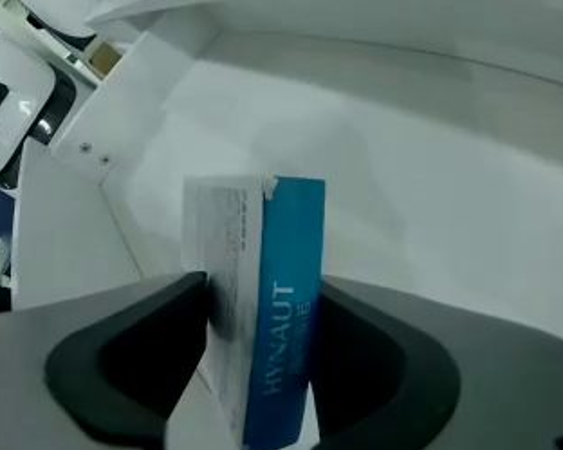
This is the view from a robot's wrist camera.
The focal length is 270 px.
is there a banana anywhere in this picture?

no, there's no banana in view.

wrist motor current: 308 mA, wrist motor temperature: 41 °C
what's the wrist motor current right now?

308 mA

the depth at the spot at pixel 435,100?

~0.161 meters

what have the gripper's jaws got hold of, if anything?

they're holding a small printed carton.

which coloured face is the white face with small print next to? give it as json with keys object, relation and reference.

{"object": "white face with small print", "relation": "next to", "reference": "blue face with big lettering"}

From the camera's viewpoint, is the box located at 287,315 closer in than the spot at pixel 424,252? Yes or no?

Yes

